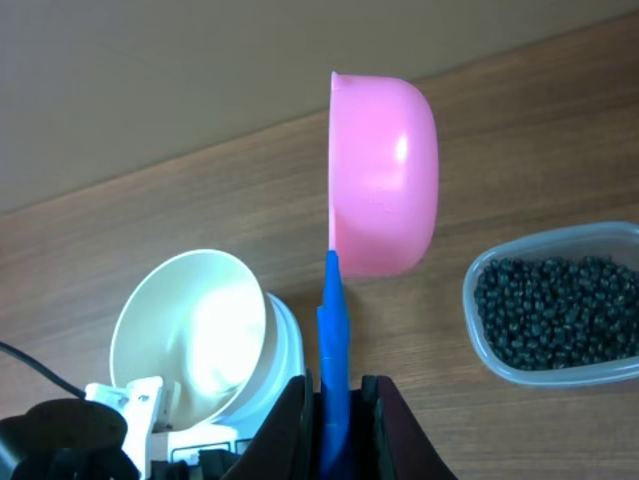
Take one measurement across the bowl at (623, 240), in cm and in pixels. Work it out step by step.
True span ≈ 12.2 cm
Opposite edges: (569, 228), (595, 382)
Span in pixels = sqrt((595 - 569)^2 + (382 - 228)^2) = 156 px
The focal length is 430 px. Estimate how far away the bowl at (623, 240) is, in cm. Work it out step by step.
Depth = focal length * true span / span in pixels = 430 * 12.2 / 156 = 33.6 cm
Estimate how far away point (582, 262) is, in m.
0.374
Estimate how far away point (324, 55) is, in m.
0.533
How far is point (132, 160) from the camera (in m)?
0.668
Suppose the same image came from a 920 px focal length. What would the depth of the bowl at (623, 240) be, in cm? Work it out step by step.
Depth = focal length * true span / span in pixels = 920 * 12.2 / 156 = 71.9 cm
